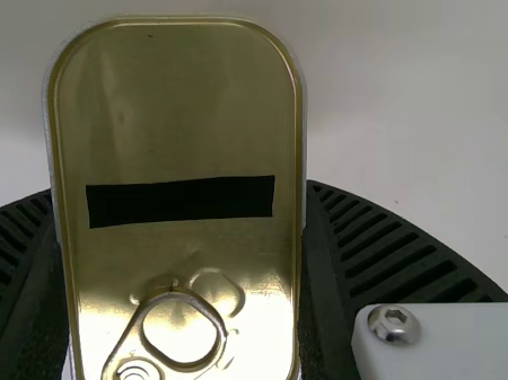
the plain black strip at (242, 195) major axis length = 40mm
the plain black strip at (242, 195) depth value = 99mm
the plain black strip at (242, 195) to the tin at (174, 113) dist = 23mm
